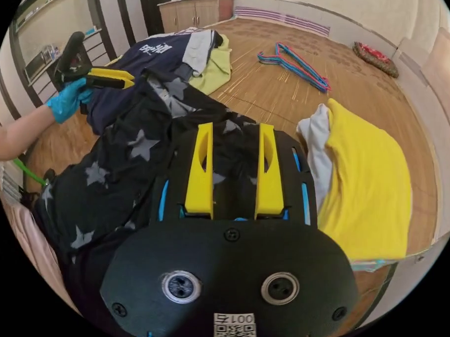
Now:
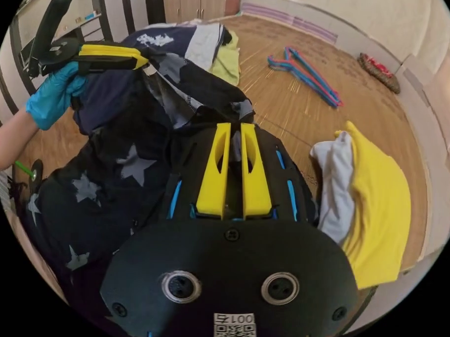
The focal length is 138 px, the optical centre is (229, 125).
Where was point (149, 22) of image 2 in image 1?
[149, 33]
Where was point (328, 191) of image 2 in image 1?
[310, 157]
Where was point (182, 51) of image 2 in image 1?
[180, 56]
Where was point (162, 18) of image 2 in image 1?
[161, 28]
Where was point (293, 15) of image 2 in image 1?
[284, 13]
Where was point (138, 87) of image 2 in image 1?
[145, 87]
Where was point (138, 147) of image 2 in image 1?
[145, 130]
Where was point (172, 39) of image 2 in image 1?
[170, 46]
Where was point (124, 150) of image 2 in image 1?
[134, 134]
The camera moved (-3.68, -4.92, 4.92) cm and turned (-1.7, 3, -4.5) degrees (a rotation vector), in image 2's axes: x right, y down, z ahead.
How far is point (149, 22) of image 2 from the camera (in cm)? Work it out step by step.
Same point in image 1: (149, 33)
Lens distortion: too large to triangulate
Depth by eye ~ 204.2 cm
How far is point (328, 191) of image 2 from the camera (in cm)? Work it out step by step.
Same point in image 1: (310, 157)
Lens distortion: too large to triangulate
Depth by eye ~ 18.4 cm
